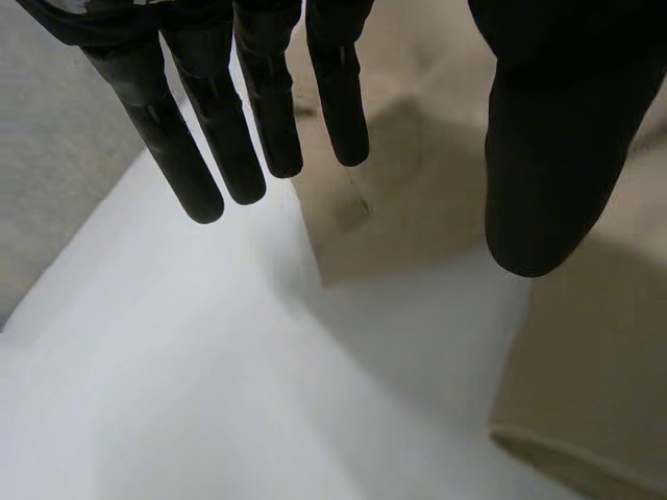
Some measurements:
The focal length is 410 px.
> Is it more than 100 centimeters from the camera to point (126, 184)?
no
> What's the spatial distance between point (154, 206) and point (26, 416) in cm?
A straight line from point (154, 206) to point (26, 416) would be 22.7 centimeters long.
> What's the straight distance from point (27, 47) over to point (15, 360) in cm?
The actual distance between point (27, 47) and point (15, 360) is close to 34.2 centimeters.
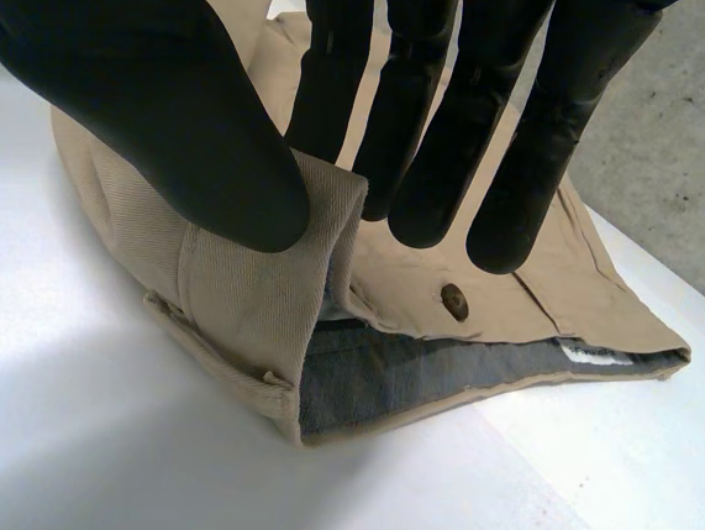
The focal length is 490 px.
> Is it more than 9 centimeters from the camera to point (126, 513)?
yes
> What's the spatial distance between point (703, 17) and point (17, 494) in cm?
A straight line from point (703, 17) to point (17, 494) would be 74.2 centimeters long.
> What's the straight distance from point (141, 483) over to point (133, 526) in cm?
The actual distance between point (141, 483) and point (133, 526) is close to 1.1 centimeters.
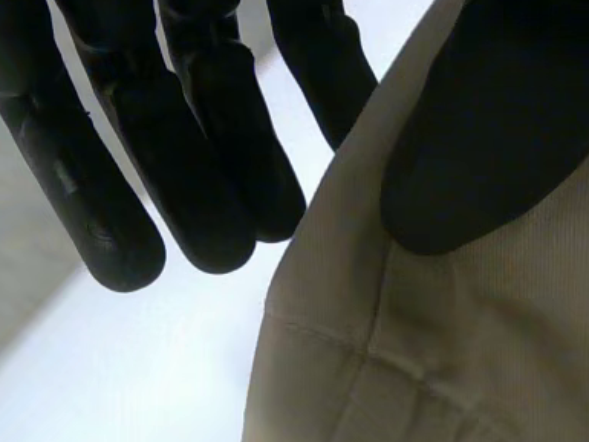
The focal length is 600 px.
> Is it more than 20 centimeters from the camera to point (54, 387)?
yes
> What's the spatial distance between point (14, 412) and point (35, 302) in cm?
A straight line from point (14, 412) to point (35, 302) would be 12.3 centimeters long.
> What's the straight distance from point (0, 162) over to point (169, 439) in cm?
The actual distance between point (0, 162) and point (169, 439) is close to 32.4 centimeters.
